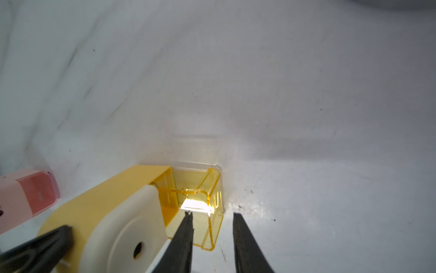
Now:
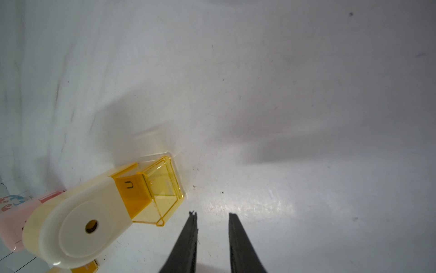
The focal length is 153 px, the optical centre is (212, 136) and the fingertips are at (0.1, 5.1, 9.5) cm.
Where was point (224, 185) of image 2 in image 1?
[279, 214]
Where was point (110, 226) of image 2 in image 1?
[152, 247]
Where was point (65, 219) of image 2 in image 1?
[114, 244]
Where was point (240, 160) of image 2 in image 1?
[309, 194]
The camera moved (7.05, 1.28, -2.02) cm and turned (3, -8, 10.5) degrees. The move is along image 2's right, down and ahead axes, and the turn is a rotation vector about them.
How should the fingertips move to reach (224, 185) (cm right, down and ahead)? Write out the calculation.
Match in image 1: (279, 214)
Lens distortion: small
With the camera's turn undone = (279, 214) rotated by (-3, 8, -10.5) degrees = (325, 214)
Parallax in x = 325 - 224 = 101 px
Pixels from centre = 325 - 212 = 113 px
Depth = (focal length * move right - pixels from centre * move ahead) / parallax = (153 * 7.05 - 113 * (-2.02)) / 101 = (1078.65 - (-228.26)) / 101 = 1306.91 / 101 = 12.9 cm
Right of the camera: about 1.0 cm
Down from the camera: about 3.9 cm
From the fingertips = (right, down, depth) - fingertips = (1.0, 3.9, 12.9) - (0.1, 5.1, 9.5) = (0.9, -1.2, 3.4) cm
Is that point where the fingertips would close? no
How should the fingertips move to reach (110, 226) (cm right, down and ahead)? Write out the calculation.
Match in image 1: (152, 247)
Lens distortion: small
With the camera's turn undone = (152, 247) rotated by (-3, 8, -10.5) degrees = (195, 263)
Parallax in x = 195 - 110 = 85 px
Pixels from centre = 195 - 212 = -17 px
Depth = (focal length * move right - pixels from centre * move ahead) / parallax = (153 * 7.05 - (-17) * (-2.02)) / 85 = (1078.65 - 34.34) / 85 = 1044.31 / 85 = 12.3 cm
Right of the camera: about -8.2 cm
Down from the camera: about 6.7 cm
From the fingertips = (right, down, depth) - fingertips = (-8.2, 6.7, 12.3) - (0.1, 5.1, 9.5) = (-8.3, 1.6, 2.8) cm
Is that point where the fingertips would close? no
